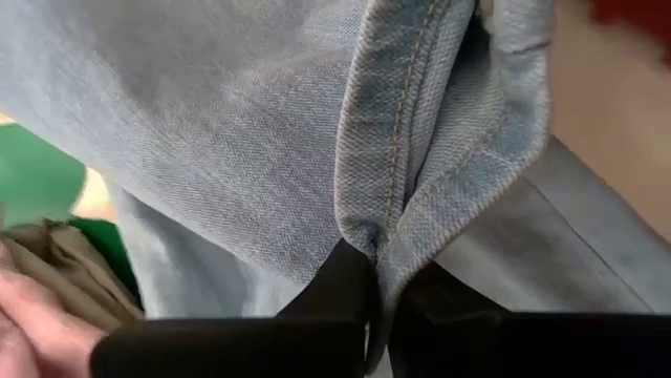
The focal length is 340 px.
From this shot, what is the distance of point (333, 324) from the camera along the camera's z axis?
35 millimetres

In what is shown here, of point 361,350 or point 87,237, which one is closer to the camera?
point 361,350

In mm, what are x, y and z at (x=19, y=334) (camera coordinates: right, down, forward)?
(-161, 73, 173)

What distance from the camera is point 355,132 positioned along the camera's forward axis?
0.292ft

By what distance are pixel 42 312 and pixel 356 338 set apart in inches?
8.56

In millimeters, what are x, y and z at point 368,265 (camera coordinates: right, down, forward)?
(8, 18, 84)

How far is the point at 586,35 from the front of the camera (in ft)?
0.470

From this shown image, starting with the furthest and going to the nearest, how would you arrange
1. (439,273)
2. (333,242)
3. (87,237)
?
(87,237) > (333,242) > (439,273)

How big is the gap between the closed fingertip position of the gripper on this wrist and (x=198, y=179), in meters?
0.070

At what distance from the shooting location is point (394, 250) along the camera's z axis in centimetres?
8.3

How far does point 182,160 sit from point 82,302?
0.126m

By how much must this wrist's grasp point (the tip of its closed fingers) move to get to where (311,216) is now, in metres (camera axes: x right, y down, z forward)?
(-0.018, -0.010, 0.008)

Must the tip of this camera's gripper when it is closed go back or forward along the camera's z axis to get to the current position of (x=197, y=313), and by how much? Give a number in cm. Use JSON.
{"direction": "forward", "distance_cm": 5.3}

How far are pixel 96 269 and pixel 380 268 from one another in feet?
0.681

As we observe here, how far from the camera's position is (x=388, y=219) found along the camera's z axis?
90mm

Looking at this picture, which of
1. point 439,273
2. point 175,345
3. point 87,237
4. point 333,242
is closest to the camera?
point 175,345

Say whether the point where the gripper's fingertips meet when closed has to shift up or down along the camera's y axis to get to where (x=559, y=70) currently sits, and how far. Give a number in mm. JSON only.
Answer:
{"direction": "up", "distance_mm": 70}

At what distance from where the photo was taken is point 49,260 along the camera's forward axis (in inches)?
8.31

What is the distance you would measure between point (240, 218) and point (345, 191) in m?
0.051

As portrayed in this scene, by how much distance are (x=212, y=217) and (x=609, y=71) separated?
0.173 m

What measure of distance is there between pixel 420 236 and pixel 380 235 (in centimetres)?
1.4

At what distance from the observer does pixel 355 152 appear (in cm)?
9.0

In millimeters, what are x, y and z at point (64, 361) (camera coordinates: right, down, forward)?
(-137, 87, 172)

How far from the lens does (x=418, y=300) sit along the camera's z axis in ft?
0.210

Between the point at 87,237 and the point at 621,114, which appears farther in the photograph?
the point at 87,237

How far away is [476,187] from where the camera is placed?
0.263ft

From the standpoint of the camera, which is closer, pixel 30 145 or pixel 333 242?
pixel 333 242
